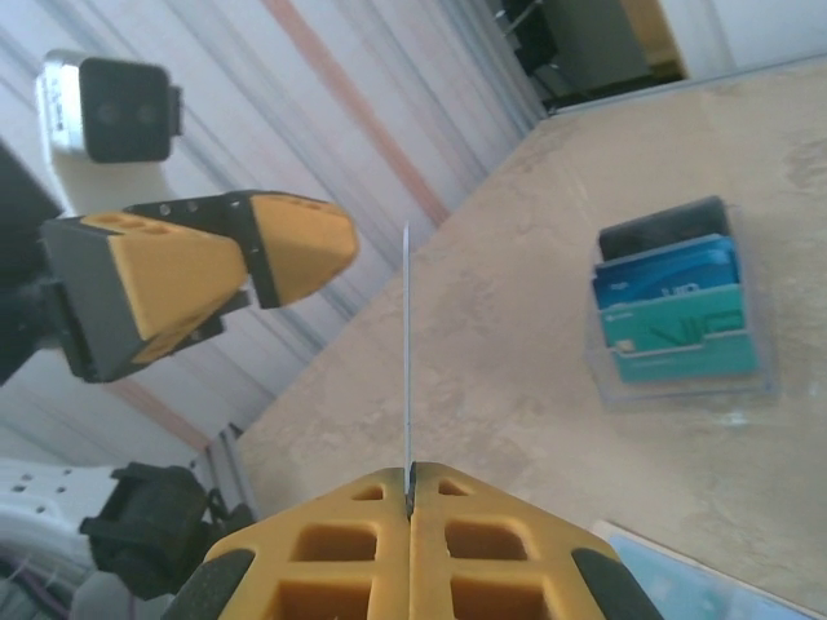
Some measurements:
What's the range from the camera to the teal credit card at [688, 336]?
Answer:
0.329 meters
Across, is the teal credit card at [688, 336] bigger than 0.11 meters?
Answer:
no
